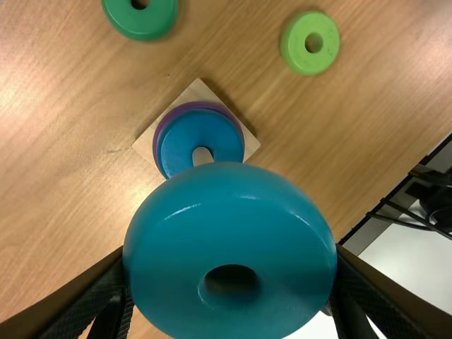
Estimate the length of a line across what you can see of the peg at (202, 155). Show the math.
Real span ≈ 1.4 cm
Edges: (192, 158), (211, 153)
Span in the image = √((211 - 192)² + (158 - 153)²) = 20 px
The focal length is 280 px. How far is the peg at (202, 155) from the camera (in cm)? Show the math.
Depth = focal length × real span / span in the image = 280 × 1.4 / 20 = 19.6 cm
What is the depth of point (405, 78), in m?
0.285
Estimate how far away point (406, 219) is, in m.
0.339
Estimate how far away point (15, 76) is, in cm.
22.6
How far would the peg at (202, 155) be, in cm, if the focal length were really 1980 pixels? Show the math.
Depth = focal length × real span / span in the image = 1980 × 1.4 / 20 = 138.6 cm
